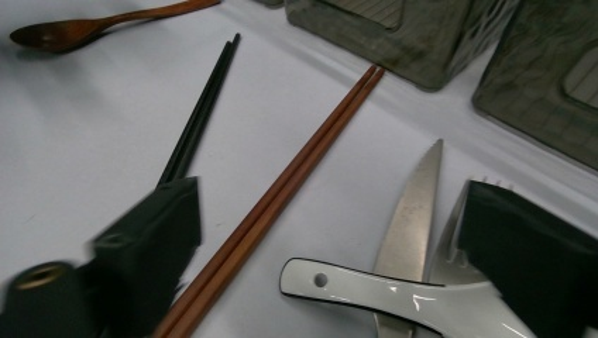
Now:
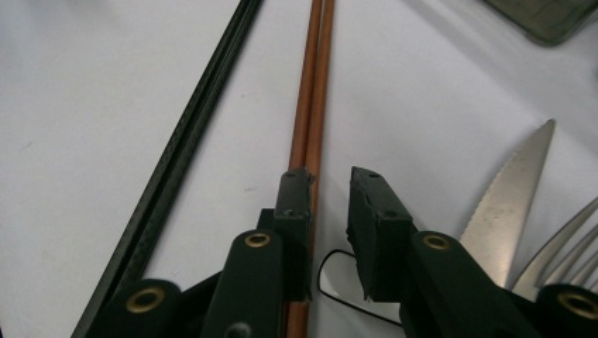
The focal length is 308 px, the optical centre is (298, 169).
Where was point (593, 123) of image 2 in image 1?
[471, 138]
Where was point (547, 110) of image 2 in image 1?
[438, 134]
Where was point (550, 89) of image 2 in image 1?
[439, 119]
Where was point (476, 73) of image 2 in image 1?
[384, 116]
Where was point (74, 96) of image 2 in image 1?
[71, 174]
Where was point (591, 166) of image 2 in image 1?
[475, 168]
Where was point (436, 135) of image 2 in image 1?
[361, 163]
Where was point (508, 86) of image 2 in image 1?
[409, 121]
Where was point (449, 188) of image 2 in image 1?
[375, 199]
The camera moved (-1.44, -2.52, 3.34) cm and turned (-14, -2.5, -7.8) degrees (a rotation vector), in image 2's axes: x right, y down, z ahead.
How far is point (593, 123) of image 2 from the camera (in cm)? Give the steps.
In image 1: (471, 138)
Lens distortion: small
With the camera's turn undone = (471, 138) rotated by (14, 2.5, 7.8) degrees = (506, 84)
Parallax in x = 506 - 593 = -87 px
Pixels from centre = 506 - 298 = 208 px
Depth = (focal length * move right - pixels from centre * move ahead) / parallax = (308 * (-1.44) - 208 * 3.34) / (-87) = (-443.52 - 694.72) / (-87) = -1138.24 / (-87) = 13.1 cm
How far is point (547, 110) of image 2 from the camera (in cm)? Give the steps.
In image 1: (438, 134)
Lens distortion: small
With the camera's turn undone = (438, 134) rotated by (14, 2.5, 7.8) degrees = (472, 75)
Parallax in x = 472 - 547 = -75 px
Pixels from centre = 472 - 298 = 174 px
Depth = (focal length * move right - pixels from centre * move ahead) / parallax = (308 * (-1.44) - 174 * 3.34) / (-75) = (-443.52 - 581.16) / (-75) = -1024.68 / (-75) = 13.7 cm
